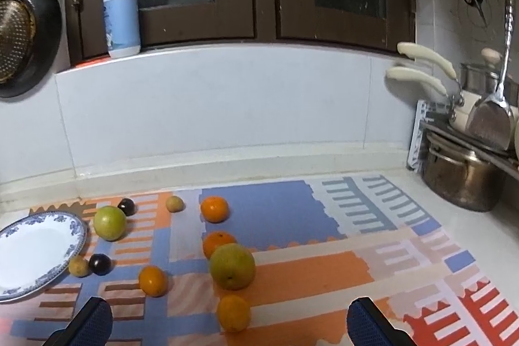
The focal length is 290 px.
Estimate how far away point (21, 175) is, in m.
0.468
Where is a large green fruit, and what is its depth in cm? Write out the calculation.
Pixel: (110, 222)
Opposite edges: (109, 205), (109, 241)
Size in pixels = 241 - 205 = 36 px
Real size ≈ 4.9 cm
Distance from the camera = focal length · real size / size in pixels = 290 · 4.9 / 36 = 39.5 cm
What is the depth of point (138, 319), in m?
0.268
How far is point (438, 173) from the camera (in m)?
0.442
